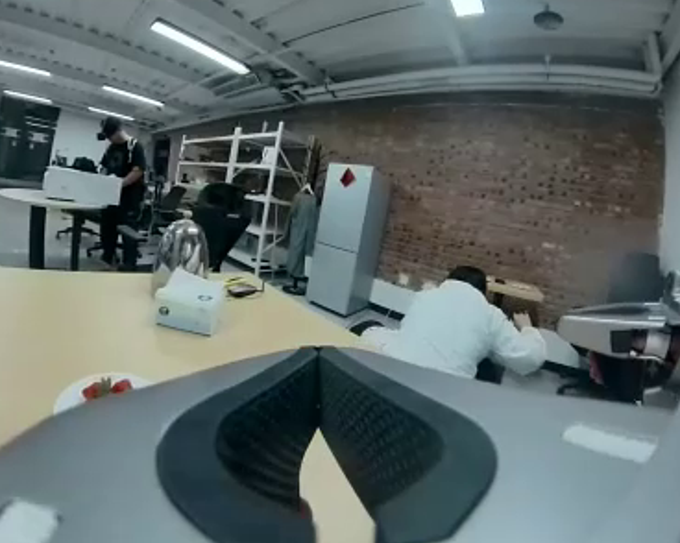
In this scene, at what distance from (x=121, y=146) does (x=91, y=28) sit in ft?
7.171

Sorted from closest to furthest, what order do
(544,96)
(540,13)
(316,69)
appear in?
1. (540,13)
2. (544,96)
3. (316,69)

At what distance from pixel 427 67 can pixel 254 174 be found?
2.729m

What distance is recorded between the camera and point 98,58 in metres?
2.504

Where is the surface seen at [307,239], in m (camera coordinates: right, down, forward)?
(-0.352, -0.350, 3.019)

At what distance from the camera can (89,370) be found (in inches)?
13.27

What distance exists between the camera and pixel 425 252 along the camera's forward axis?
2.861m

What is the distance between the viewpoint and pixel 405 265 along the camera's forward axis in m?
2.994

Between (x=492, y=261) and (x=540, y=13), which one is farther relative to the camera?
(x=492, y=261)

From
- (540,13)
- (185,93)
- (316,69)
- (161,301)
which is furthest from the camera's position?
(185,93)

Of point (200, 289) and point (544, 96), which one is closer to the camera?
point (200, 289)

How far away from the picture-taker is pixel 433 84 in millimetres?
2293

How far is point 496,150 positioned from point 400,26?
1490mm

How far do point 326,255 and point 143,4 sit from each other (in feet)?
10.858

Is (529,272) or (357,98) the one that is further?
(357,98)

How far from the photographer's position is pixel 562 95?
1.902 m

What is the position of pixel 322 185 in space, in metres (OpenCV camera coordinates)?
(-0.214, -1.084, 3.393)

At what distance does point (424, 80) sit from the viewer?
7.406 feet

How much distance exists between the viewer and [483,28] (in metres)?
1.717

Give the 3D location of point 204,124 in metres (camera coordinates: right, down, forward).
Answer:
(-2.769, -2.935, 4.731)

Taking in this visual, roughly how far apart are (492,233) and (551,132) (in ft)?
3.628

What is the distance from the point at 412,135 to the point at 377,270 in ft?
5.082

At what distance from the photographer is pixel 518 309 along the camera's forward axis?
95.54 inches
